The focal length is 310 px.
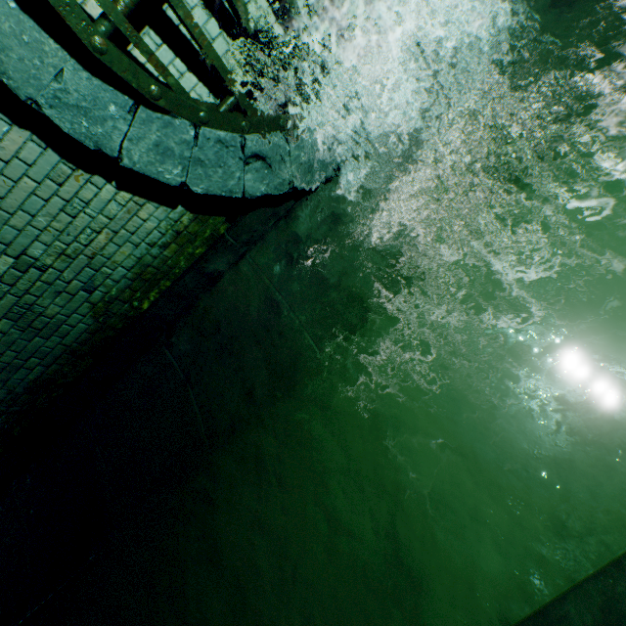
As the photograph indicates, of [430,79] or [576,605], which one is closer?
[576,605]

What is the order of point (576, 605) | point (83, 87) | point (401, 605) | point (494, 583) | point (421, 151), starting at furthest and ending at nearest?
point (421, 151)
point (83, 87)
point (401, 605)
point (494, 583)
point (576, 605)

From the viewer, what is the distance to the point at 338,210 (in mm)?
2848

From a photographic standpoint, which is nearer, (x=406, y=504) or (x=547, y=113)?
(x=406, y=504)

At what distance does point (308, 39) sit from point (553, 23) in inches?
80.3

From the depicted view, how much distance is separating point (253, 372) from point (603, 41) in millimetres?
3711

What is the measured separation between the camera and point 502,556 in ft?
4.89

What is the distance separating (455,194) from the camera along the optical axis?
2.44 m

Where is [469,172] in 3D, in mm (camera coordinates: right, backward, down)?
(1231, -2455, -1101)

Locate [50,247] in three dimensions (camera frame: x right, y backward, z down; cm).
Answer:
(-208, -248, -51)

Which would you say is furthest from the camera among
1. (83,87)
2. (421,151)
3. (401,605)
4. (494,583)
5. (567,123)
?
(421,151)

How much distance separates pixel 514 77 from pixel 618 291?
198 centimetres

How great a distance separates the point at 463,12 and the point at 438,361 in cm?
271

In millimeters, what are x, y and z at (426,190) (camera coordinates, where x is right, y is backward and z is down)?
(939, -2578, -1011)

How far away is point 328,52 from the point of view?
2.48 meters

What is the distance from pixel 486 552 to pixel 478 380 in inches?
33.8

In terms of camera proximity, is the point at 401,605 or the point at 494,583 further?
the point at 401,605

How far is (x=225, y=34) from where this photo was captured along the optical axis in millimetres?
2156

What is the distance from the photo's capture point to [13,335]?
2756 millimetres

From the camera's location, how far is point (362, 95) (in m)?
2.52

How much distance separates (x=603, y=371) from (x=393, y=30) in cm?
276

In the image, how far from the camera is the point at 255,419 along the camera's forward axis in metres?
2.53

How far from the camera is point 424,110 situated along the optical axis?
2734 mm
